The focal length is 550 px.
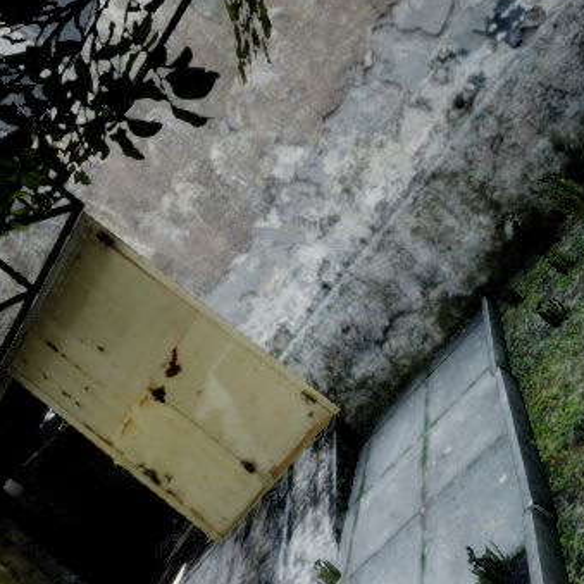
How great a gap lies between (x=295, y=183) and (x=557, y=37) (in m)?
2.86

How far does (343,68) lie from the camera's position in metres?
5.48

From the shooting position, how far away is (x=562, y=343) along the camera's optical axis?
3.98m

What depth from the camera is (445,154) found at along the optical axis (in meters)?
5.54

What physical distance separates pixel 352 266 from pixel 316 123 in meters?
1.62

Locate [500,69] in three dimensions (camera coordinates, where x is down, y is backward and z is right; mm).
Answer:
(-2141, -5157, 1990)

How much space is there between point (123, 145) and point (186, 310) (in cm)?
351

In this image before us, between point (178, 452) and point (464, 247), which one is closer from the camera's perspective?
point (464, 247)

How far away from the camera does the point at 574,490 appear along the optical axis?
9.65 ft

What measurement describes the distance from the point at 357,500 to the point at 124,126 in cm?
477

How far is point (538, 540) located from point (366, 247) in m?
3.74

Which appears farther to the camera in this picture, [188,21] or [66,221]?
[66,221]

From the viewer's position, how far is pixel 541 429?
11.6 feet

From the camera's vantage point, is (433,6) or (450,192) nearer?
(433,6)

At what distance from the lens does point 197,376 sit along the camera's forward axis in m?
7.13

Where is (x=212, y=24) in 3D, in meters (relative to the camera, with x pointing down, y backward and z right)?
(-2.87, -5.63, -0.85)

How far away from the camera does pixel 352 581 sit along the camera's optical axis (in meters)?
4.55

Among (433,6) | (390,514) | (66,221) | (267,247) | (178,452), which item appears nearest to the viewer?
(390,514)

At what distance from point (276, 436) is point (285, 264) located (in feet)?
7.43

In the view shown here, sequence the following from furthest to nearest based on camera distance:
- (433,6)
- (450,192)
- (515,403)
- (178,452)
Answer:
(178,452) > (450,192) > (433,6) > (515,403)

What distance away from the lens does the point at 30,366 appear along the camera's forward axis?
7.76 metres

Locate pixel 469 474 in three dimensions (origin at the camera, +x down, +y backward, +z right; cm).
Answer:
(123, -398, 122)

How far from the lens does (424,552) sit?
3.86m
